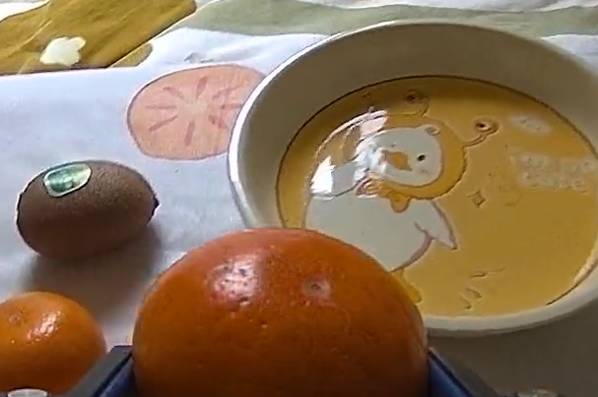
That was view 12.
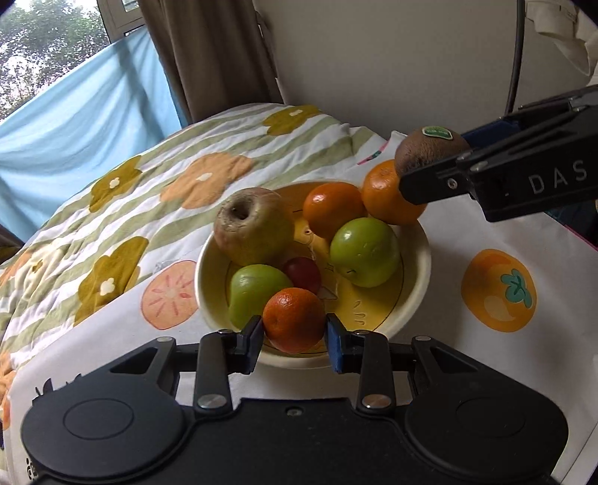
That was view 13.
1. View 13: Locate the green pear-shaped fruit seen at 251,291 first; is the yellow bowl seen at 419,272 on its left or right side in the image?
right
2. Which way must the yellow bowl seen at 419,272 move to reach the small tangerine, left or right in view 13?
left
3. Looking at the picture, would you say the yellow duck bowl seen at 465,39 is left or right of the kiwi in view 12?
right
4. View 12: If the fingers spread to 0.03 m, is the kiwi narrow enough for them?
no
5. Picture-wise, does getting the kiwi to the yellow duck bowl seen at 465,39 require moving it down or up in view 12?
up
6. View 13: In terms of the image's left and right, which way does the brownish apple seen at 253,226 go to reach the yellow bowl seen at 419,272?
right
